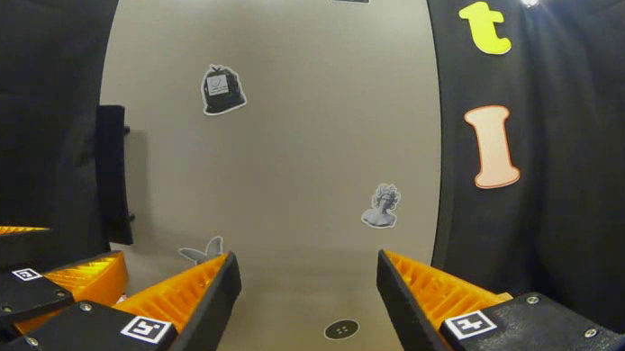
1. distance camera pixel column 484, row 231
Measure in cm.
72.6 centimeters
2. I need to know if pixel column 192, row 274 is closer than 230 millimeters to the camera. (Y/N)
Y
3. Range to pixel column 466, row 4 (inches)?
32.4 inches
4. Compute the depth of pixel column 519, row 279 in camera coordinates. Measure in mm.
708 millimeters
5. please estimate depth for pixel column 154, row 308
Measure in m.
0.095 meters
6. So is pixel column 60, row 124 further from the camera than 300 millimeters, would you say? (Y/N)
Y
